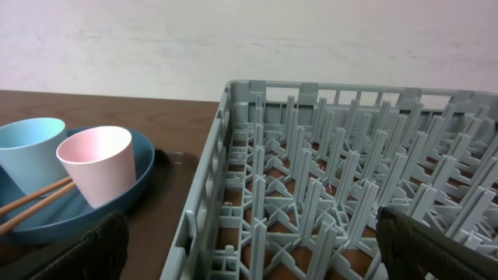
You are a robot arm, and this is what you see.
Prompt: If an object at the centre and the pink cup were listed from right to left, would the pink cup be listed after or before the centre object?
Response: After.

Prompt: To get the blue plate at 66,212 more centred, should the arm rotate the camera a bit left?
Response: Yes.

